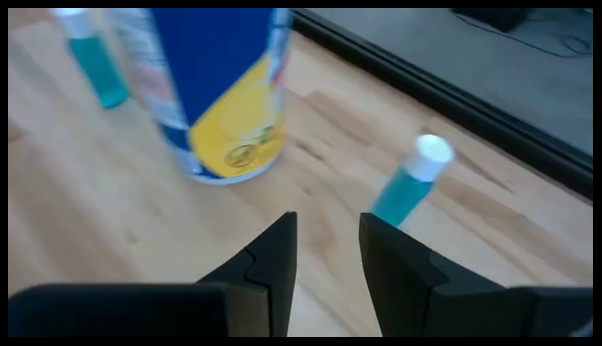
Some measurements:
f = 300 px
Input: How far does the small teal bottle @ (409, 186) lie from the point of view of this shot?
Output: 192 mm
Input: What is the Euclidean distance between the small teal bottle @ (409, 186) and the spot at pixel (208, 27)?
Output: 148 mm
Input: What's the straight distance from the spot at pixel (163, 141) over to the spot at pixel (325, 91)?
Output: 179 mm
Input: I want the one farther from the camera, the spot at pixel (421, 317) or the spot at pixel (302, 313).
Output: The spot at pixel (302, 313)
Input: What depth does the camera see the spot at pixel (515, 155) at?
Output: 298 mm
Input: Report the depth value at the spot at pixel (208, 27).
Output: 146 mm
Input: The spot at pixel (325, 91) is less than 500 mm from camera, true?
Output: Yes
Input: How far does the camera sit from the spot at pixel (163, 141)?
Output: 279 mm
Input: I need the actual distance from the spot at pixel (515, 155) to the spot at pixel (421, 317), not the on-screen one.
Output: 309 mm
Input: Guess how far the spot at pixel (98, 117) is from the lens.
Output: 290 mm
